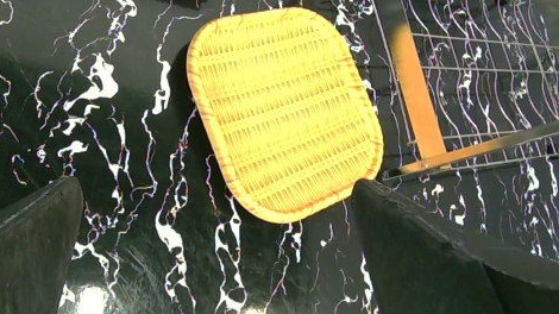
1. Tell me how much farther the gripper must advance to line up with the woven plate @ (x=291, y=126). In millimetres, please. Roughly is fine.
The woven plate is 218mm ahead.
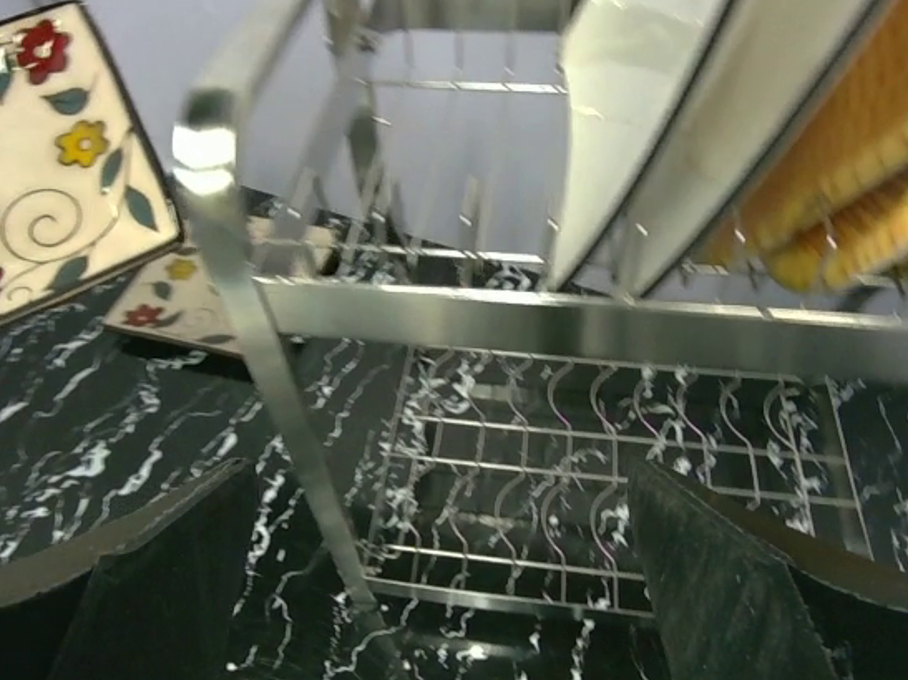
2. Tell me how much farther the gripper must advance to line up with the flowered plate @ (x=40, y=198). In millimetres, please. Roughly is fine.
The flowered plate @ (x=40, y=198) is 265mm ahead.
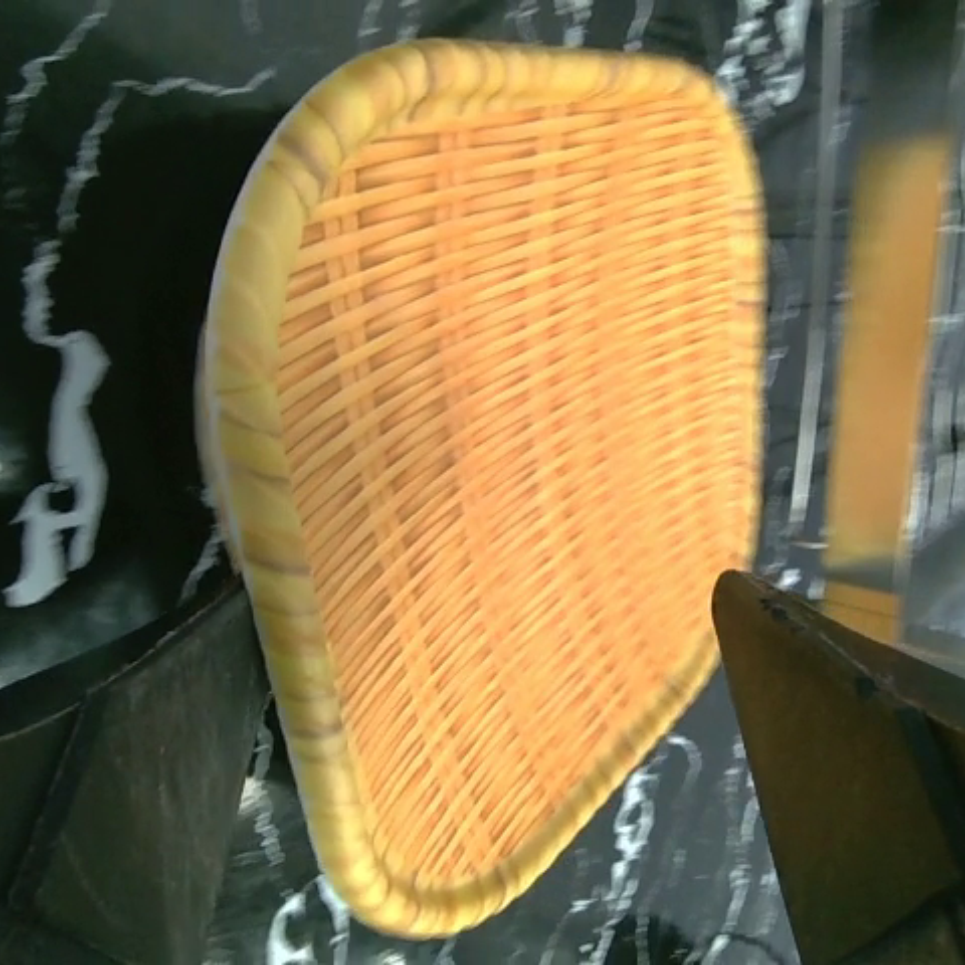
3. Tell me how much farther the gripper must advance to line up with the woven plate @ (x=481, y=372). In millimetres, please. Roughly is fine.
The woven plate is 62mm ahead.
